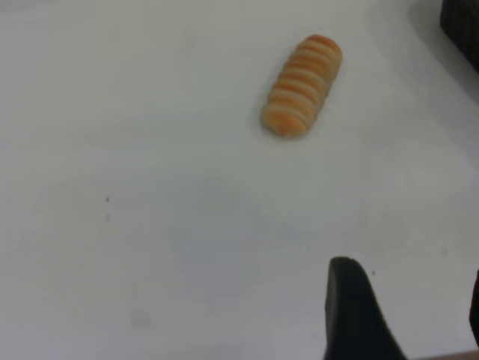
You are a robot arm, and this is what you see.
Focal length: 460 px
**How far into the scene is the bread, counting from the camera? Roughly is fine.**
roughly 21 inches

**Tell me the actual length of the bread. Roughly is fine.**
roughly 5 inches

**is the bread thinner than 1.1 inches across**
no

